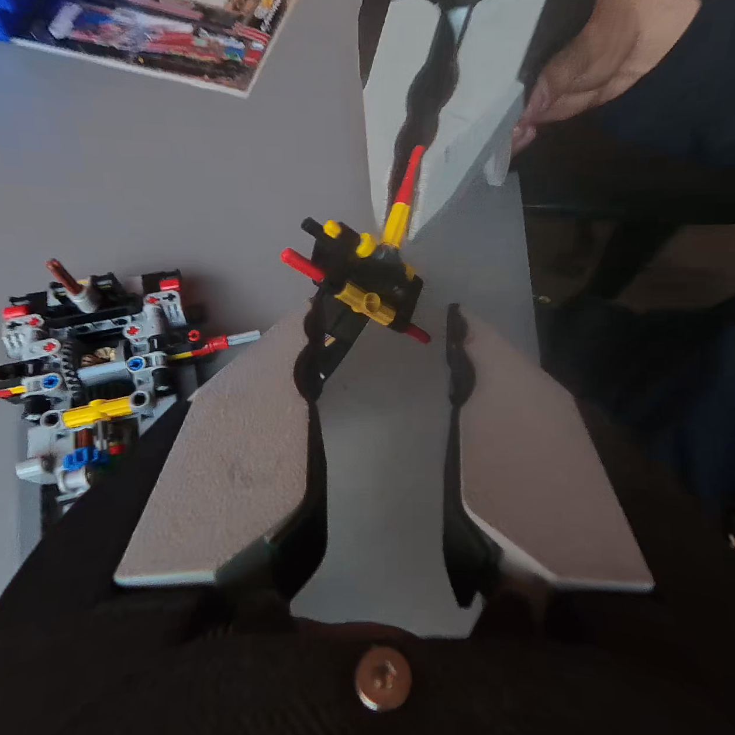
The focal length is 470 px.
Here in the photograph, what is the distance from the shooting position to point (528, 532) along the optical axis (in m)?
0.069

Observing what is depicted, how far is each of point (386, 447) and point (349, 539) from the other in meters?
0.044

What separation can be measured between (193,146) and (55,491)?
0.207 m

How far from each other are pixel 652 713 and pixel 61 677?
0.064 m

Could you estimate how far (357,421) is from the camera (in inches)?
8.95

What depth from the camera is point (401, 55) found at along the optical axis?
177mm

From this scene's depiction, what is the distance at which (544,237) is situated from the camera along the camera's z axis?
1.175 metres

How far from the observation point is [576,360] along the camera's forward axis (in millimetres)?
332

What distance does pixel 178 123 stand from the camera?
0.296m

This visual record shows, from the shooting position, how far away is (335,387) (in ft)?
0.766

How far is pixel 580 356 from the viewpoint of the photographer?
33.1 centimetres

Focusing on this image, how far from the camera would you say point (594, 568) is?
6.4cm

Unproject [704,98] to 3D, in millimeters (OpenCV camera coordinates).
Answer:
(194, -154, 256)

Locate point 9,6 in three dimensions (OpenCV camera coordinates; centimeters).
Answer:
(-21.4, -21.7, 28.5)

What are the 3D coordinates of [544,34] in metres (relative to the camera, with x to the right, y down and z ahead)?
(0.060, -0.113, 0.154)

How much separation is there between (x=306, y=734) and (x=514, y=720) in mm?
21
